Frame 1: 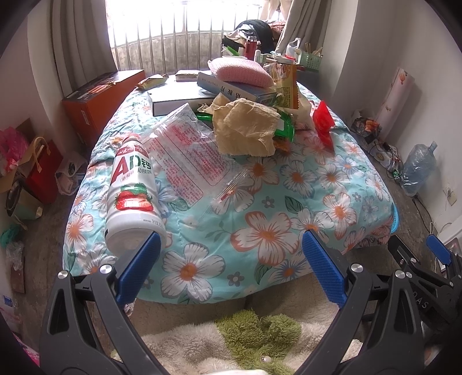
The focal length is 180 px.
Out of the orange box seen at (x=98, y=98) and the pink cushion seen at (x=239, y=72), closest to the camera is the pink cushion.
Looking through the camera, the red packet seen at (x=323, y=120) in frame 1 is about 34 cm away.
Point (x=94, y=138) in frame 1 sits 79 cm from the camera.
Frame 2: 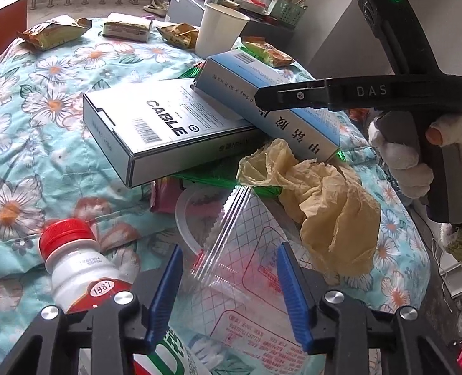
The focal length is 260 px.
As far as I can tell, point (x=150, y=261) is 18 cm from the camera.
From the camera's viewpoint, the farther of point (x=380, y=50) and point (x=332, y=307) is point (x=380, y=50).
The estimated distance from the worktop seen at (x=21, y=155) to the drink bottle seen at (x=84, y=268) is 13 cm.
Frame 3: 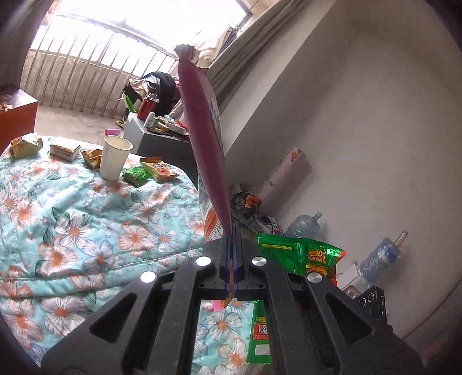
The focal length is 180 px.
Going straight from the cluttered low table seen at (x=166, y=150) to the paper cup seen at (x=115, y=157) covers 84 cm.
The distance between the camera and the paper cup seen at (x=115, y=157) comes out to 31 cm.
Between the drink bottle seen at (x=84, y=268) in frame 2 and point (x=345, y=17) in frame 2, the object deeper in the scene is point (x=345, y=17) in frame 2.
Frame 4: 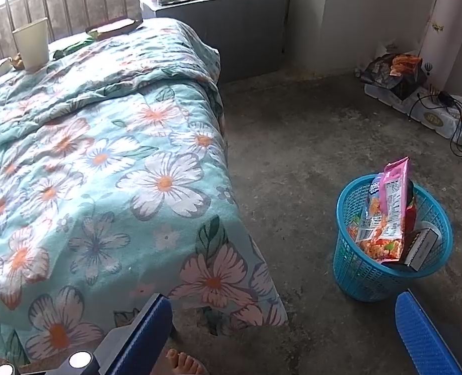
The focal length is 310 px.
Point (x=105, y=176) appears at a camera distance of 25 cm.
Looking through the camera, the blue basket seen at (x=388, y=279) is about 50 cm away.
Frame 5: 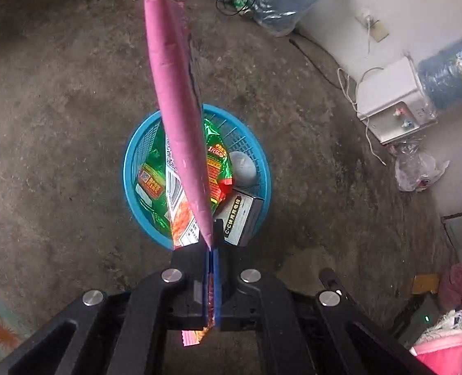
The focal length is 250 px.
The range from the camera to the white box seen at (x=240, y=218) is 37 cm.
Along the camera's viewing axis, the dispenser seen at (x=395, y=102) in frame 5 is 91 cm out.
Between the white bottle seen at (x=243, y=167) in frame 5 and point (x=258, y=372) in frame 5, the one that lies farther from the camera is point (x=258, y=372) in frame 5.
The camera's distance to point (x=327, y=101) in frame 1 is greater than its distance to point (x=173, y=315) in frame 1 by 106 cm.
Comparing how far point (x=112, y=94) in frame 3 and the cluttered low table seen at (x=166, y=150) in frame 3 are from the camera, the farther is point (x=112, y=94) in frame 3.
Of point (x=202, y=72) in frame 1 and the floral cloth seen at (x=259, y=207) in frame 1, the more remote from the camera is point (x=202, y=72) in frame 1.
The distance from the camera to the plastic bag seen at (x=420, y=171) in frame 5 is 118 cm.
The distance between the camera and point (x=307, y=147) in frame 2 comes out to 20 cm.
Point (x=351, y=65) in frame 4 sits 140 cm from the camera.
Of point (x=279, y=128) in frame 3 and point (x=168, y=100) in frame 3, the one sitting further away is point (x=279, y=128) in frame 3.
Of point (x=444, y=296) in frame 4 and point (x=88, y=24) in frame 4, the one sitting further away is point (x=88, y=24) in frame 4.
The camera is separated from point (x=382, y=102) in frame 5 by 97 cm.
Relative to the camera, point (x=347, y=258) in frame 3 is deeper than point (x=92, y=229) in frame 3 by 112 cm.
